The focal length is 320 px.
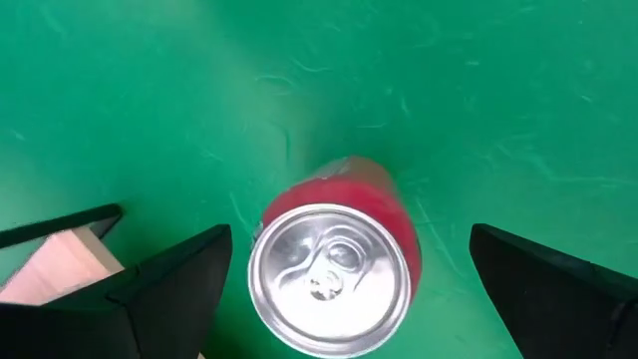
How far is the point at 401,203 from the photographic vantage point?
223 millimetres

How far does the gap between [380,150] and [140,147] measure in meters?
0.183

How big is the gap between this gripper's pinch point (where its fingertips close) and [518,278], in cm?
4.9

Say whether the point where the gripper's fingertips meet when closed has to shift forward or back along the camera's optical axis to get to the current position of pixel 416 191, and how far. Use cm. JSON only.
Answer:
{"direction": "forward", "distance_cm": 11.2}

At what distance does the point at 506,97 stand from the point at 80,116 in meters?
0.313

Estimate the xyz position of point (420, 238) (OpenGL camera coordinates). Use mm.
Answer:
(69, -39, -225)

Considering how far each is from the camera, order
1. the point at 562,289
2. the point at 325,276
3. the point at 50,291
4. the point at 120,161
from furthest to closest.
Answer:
the point at 120,161 > the point at 50,291 > the point at 325,276 > the point at 562,289

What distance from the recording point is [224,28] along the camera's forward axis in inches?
8.89

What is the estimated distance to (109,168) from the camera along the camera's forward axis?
25.5 centimetres

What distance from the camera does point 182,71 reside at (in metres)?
0.234

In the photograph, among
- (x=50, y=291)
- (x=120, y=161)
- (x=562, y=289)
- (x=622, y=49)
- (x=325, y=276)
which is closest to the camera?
(x=562, y=289)

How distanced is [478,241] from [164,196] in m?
0.227

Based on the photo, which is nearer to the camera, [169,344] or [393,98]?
[169,344]

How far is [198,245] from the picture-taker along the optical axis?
0.284 feet

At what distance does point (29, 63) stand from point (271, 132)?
205 mm

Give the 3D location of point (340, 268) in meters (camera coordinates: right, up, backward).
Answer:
(0.007, -0.030, -0.114)

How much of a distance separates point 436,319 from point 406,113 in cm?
14.8

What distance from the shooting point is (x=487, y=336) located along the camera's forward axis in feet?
0.744

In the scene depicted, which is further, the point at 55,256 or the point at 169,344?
the point at 55,256

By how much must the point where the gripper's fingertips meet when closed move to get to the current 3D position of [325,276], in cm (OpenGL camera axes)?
(-0.9, -1.4, -0.5)

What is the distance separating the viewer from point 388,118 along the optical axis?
0.714 feet

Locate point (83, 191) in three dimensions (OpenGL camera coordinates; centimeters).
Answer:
(-19.5, -0.7, -26.1)

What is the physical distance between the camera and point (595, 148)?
0.660ft

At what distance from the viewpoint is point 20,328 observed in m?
0.040

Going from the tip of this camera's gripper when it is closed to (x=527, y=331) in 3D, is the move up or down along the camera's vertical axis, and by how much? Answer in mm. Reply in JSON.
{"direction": "down", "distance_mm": 19}

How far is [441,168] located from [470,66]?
0.067m
